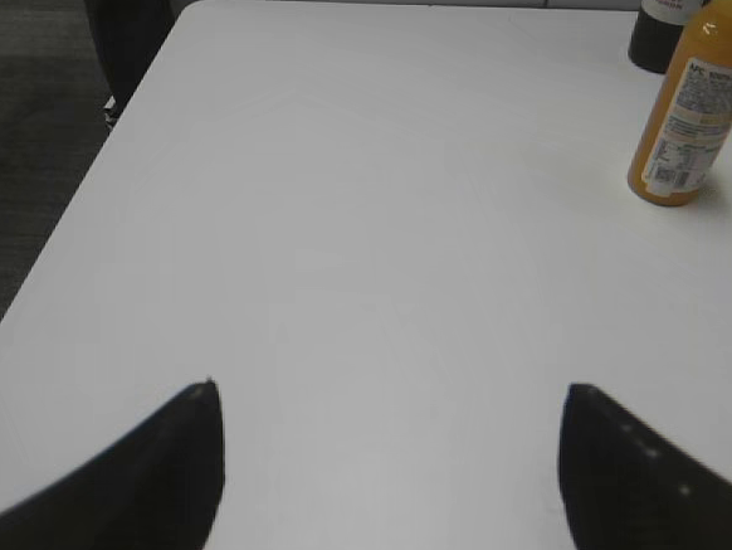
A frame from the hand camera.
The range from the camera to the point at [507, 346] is 40.3 cm.
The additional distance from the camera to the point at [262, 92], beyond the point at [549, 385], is 22.8 cm.
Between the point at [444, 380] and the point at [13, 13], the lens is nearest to the point at [444, 380].
